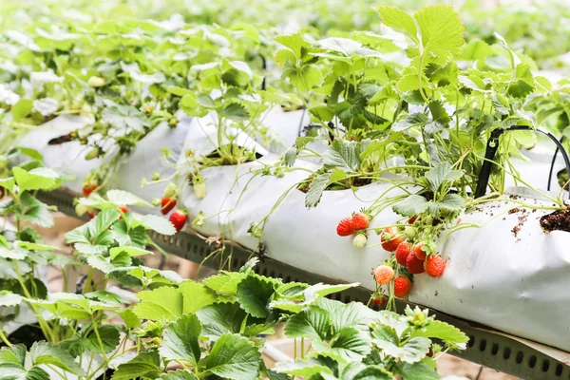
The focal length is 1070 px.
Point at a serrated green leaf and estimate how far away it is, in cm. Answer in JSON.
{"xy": [440, 30], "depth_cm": 158.8}
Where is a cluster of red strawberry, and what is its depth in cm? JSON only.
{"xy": [401, 253], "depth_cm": 163.3}
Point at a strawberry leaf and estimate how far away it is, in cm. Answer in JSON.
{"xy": [182, 340], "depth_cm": 143.0}
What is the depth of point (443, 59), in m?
1.671
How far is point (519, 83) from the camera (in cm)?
165.7
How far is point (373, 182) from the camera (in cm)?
187.1
